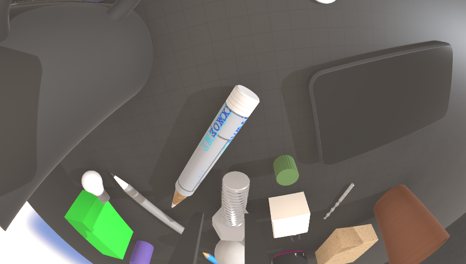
Fingertips: closer than 8.5 centimetres to the mug at (61, 84)?
No
Give the distance from the end effector fingertips to the spot at pixel (408, 113). In centimetres, please.
16.3
Estimate how far the block at (289, 214) sits to the left or right of the gripper tips. In centimetres, please. Positive means right.
5.1
What is the separation between the fingertips and the ball? In centimetres, please.
7.6
from the fingertips, is the pen at (148, 205) under 18 centimetres away
Yes
What direction, left or right, puts the gripper in line with the drill bit?
right
